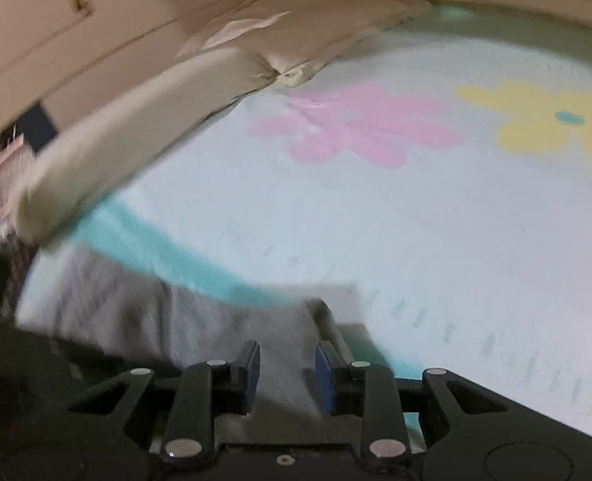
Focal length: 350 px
Prompt: Locate a cushion and estimate the distance from the camera (centimeters). It may not be in the frame, in which case answer "none".
Response: column 148, row 112, 53.9 centimeters

